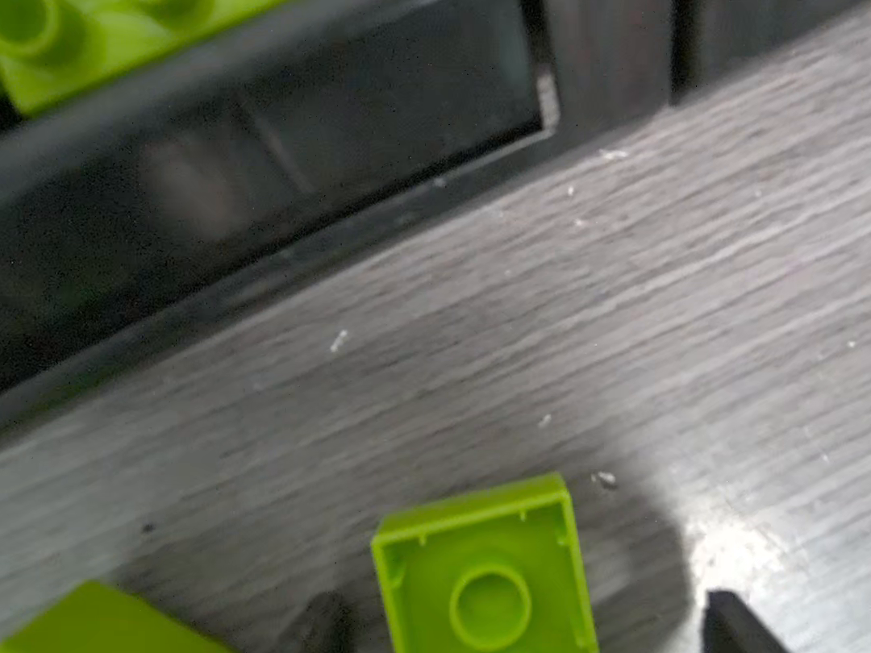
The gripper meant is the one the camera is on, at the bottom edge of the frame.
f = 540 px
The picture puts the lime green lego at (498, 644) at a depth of eight centimetres.
